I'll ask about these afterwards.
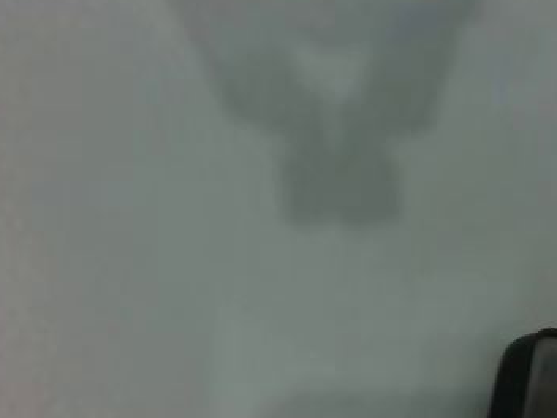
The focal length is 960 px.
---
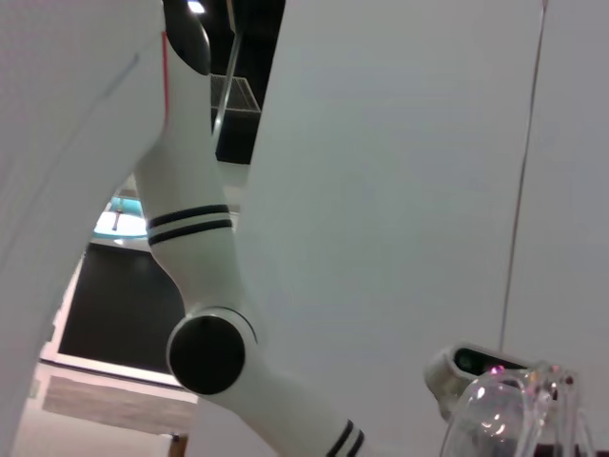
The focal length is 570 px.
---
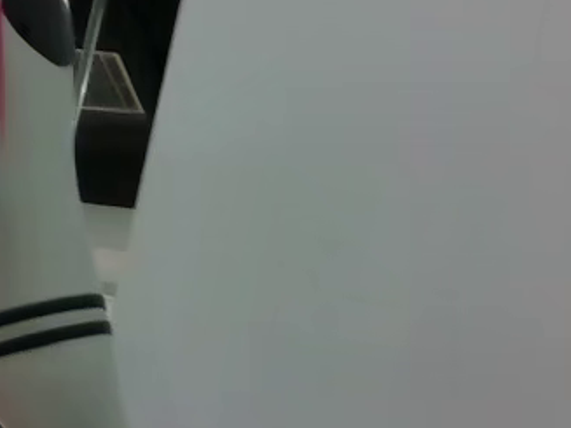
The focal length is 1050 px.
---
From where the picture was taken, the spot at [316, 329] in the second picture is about 28 in away.
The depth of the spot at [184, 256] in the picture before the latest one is 17 in.
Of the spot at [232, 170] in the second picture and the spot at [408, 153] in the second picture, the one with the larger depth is the spot at [232, 170] in the second picture.
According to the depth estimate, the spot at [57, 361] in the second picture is 203 in from the camera.
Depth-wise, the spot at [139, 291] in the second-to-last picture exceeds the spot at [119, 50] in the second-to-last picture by 193 in.
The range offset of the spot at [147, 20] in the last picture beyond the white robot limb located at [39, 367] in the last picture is 137 in.
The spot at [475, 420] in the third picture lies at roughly 28 in from the camera.
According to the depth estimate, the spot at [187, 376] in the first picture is 9 in from the camera.
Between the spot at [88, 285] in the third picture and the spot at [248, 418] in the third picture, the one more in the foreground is the spot at [88, 285] in the third picture.
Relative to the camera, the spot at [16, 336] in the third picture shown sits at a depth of 17 in.
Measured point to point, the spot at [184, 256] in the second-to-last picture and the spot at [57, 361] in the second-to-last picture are 209 in apart.
